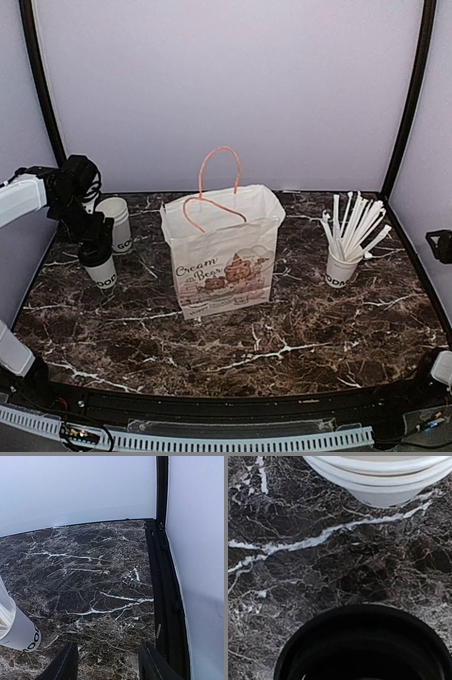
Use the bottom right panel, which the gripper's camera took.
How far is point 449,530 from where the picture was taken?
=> 21 cm.
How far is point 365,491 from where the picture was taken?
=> 12 cm.
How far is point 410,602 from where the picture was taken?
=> 22 cm.
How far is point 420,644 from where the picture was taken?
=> 11 cm.
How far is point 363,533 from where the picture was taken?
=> 23 cm.
